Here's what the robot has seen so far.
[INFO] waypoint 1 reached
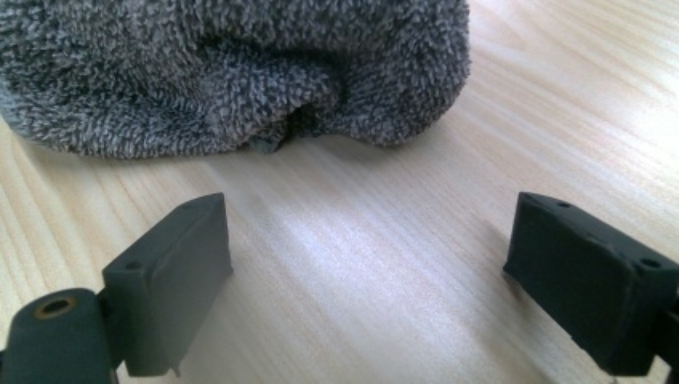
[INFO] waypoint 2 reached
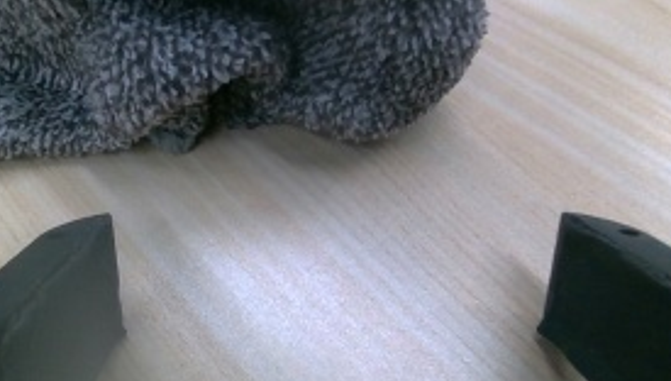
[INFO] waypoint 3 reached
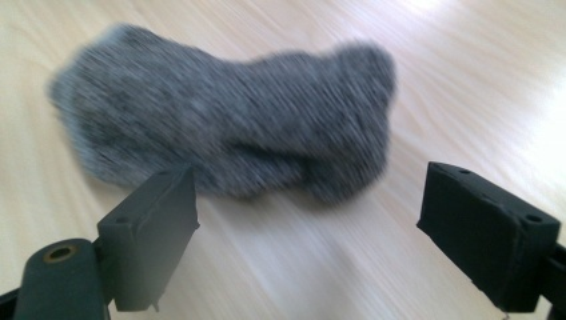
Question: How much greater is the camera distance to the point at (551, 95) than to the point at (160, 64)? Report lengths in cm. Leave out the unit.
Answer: 8.3

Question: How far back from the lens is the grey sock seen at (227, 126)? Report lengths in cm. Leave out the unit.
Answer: 12.7

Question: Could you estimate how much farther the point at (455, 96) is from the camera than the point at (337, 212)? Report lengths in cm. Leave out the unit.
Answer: 5.6

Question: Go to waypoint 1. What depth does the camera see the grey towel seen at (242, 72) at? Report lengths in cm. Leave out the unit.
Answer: 10.5

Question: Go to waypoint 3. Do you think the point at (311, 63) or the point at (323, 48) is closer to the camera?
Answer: point at (311, 63)

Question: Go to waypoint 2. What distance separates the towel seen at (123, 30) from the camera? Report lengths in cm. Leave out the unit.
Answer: 10.3

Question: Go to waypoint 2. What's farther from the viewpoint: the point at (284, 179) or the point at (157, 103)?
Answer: point at (284, 179)

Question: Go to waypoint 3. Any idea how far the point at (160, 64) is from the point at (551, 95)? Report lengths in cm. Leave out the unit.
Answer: 28.1

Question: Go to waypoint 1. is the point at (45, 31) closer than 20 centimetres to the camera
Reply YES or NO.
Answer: YES

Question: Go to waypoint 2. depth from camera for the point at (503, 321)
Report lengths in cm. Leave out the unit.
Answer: 11.8

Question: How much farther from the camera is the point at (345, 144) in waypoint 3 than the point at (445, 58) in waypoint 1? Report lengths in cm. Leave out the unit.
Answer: 2.4

